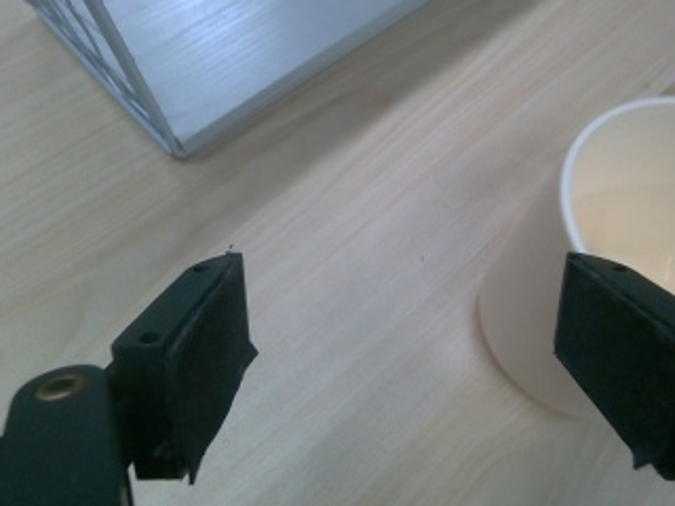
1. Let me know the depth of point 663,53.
about 273 mm
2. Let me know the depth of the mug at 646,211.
about 173 mm
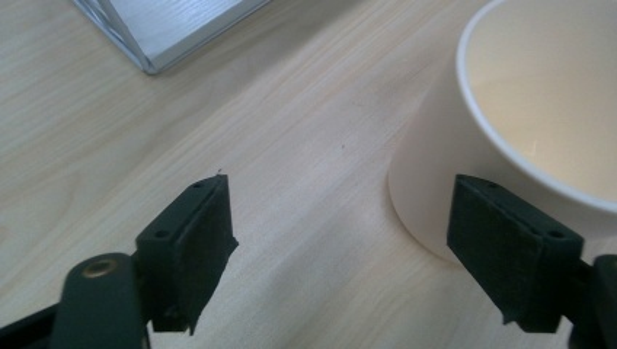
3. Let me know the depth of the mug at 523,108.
about 154 mm
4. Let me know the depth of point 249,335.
about 149 mm
